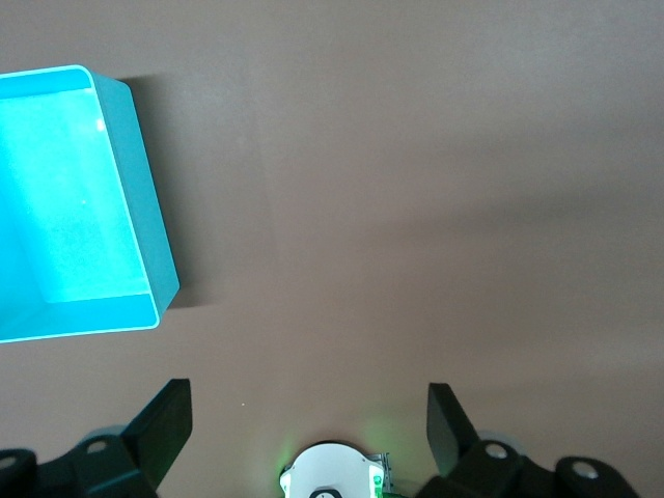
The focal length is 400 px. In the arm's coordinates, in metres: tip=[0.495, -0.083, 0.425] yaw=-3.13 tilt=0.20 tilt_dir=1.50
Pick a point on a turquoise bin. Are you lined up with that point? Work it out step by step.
Turquoise bin: at (145, 218)
Going straight down, the gripper lands at: (332, 213)
Offset right in the image ~ -0.246 m
Offset up in the image ~ 0.006 m
Image right, in the arm's axes = (cos(yaw), sin(yaw)) = (cos(-3.13), sin(-3.13)) = (-1.000, -0.012)
Image up, in the arm's axes = (-sin(yaw), cos(yaw)) = (0.012, -1.000)
Move = offset right * image right + offset up * image up = -0.246 * (-1.000, -0.012) + 0.006 * (0.012, -1.000) = (0.246, -0.003) m
Target = tip + move = (0.495, -0.083) + (0.246, -0.003) = (0.741, -0.086) m
Length of the move = sqrt(0.246**2 + (-0.003)**2) = 0.246 m
Lined up (within 0.02 m)? 0.246 >= 0.02, so no
